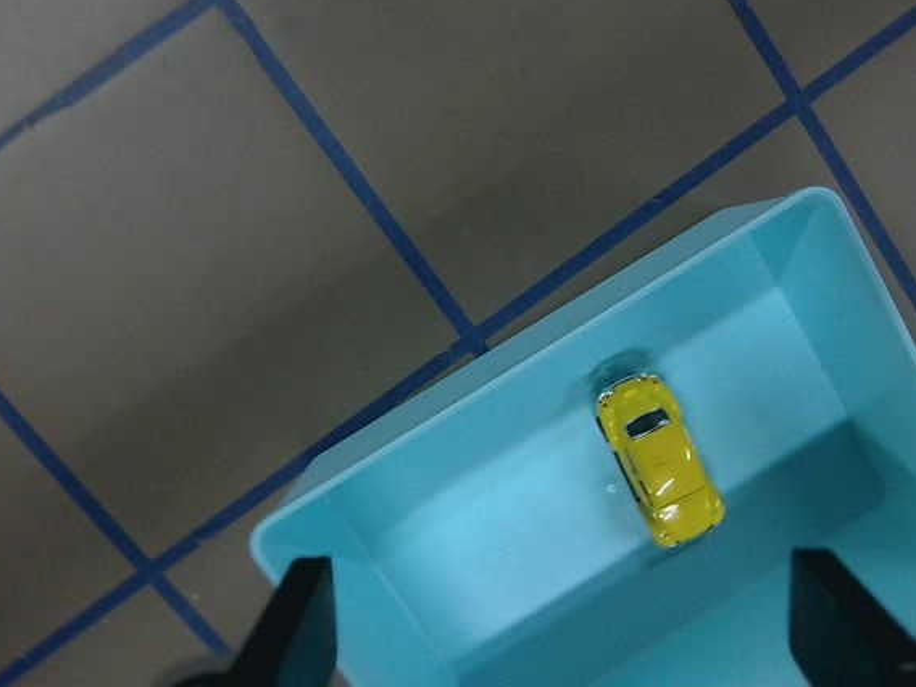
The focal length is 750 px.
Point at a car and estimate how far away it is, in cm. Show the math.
Position in the image: (639, 420)
Opposite edges: (621, 379), (698, 536)
Apparent size = sqrt((698 - 621)^2 + (536 - 379)^2) = 175 px
True size: about 10.3 cm
Distance from the camera = focal length * true size / apparent size = 750 * 10.3 / 175 = 44.1 cm
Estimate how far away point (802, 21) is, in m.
0.44
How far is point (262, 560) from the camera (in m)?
0.34
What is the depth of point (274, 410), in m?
0.44
